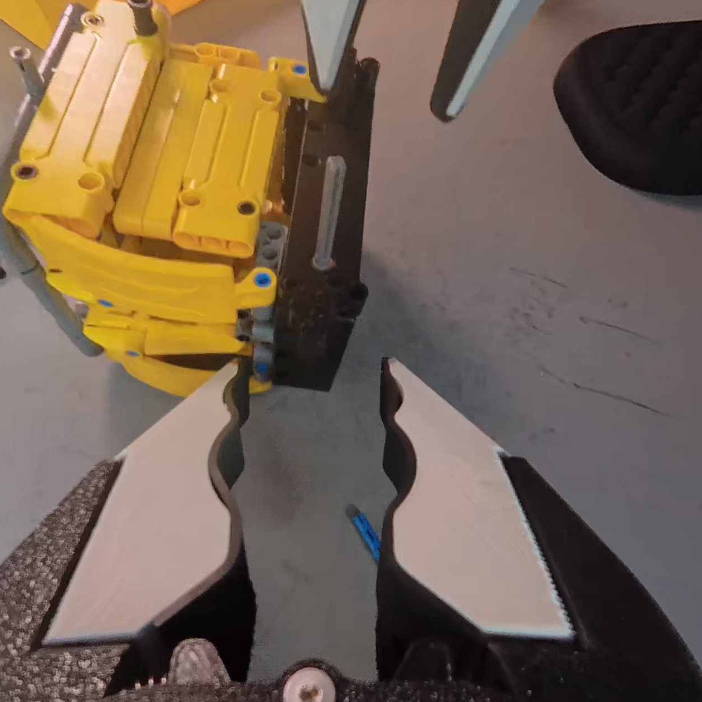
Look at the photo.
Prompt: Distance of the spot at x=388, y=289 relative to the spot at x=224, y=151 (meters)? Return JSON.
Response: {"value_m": 0.106}

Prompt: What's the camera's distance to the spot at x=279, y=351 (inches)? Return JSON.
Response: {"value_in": 5.9}

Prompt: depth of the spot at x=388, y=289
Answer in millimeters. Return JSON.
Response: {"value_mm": 228}

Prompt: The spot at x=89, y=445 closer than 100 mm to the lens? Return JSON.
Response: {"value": false}

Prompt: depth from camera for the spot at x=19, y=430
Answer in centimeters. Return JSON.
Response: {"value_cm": 17.7}

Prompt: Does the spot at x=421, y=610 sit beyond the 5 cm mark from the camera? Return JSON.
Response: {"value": true}

